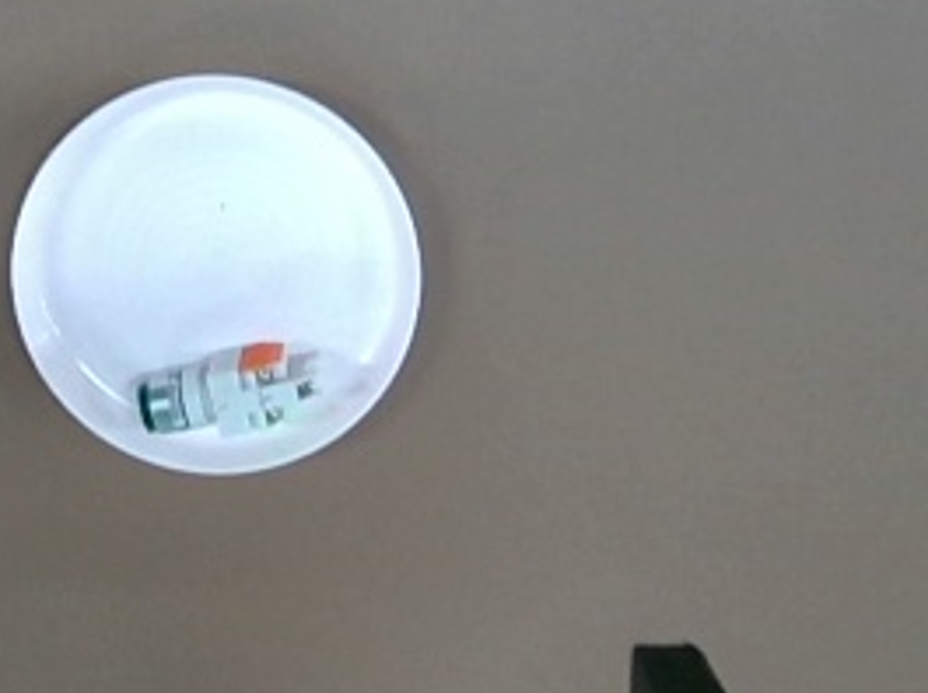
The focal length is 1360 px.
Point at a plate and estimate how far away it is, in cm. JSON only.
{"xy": [211, 211], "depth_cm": 62.4}
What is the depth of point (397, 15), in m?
0.610
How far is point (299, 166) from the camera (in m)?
0.618
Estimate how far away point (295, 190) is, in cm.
62.0
